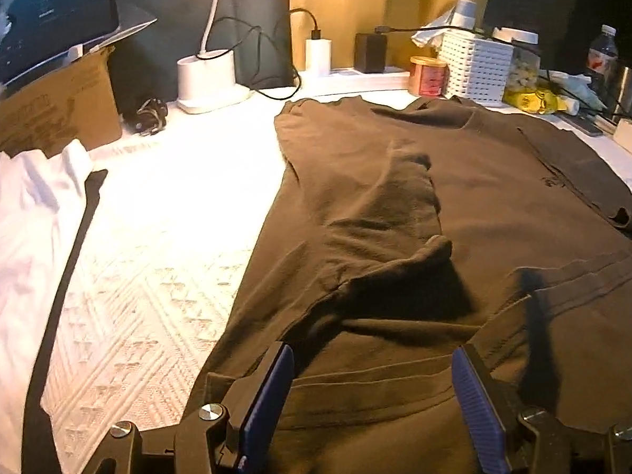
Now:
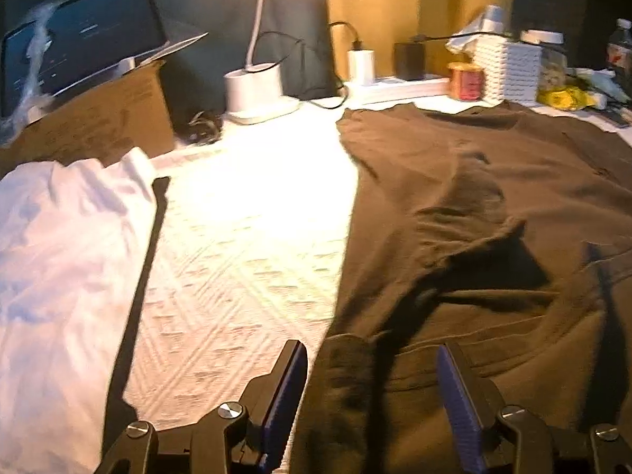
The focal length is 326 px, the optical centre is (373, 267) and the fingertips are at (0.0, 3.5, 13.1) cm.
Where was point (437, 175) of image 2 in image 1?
[367, 180]
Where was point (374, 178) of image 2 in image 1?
[297, 181]
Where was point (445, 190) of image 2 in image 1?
[368, 199]
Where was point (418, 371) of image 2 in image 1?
[300, 411]
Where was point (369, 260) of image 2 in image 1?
[267, 278]
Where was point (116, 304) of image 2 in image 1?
[37, 309]
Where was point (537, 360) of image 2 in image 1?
[443, 406]
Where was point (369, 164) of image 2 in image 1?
[294, 165]
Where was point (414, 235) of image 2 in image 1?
[323, 250]
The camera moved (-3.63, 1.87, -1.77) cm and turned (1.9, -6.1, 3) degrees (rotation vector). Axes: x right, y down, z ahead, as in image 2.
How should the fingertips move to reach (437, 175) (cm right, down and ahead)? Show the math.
Match in image 1: (367, 180)
Lens distortion: small
With the camera's turn undone = (367, 180) rotated by (-1.9, 6.1, -3) degrees = (397, 191)
Disparity in x = 397 - 437 = -40 px
Pixels from centre = 397 - 373 = 24 px
Depth = (focal length × move right - pixels from centre × move ahead) / disparity = (326 × (-3.63) - 24 × (-1.77)) / (-40) = (-1183.38 - (-42.48)) / (-40) = -1140.9 / (-40) = 28.5 cm
Right of the camera ≈ 5.8 cm
Down from the camera ≈ -8.4 cm
Offset = (right, down, depth) - fingertips = (5.8, -8.4, 28.5) - (0.0, 3.5, 13.1) = (5.8, -11.9, 15.4) cm
Is that point where the fingertips would close? no
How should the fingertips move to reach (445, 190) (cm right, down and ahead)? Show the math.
Match in image 1: (368, 199)
Lens distortion: small
With the camera's turn undone = (368, 199) rotated by (-1.9, 6.1, -3) degrees = (399, 209)
Disparity in x = 399 - 445 = -46 px
Pixels from centre = 399 - 373 = 26 px
Depth = (focal length × move right - pixels from centre × move ahead) / disparity = (326 × (-3.63) - 26 × (-1.77)) / (-46) = (-1183.38 - (-46.02)) / (-46) = -1137.36 / (-46) = 24.7 cm
Right of the camera ≈ 5.6 cm
Down from the camera ≈ -6.0 cm
Offset = (right, down, depth) - fingertips = (5.6, -6.0, 24.7) - (0.0, 3.5, 13.1) = (5.6, -9.5, 11.6) cm
Is that point where the fingertips would close? no
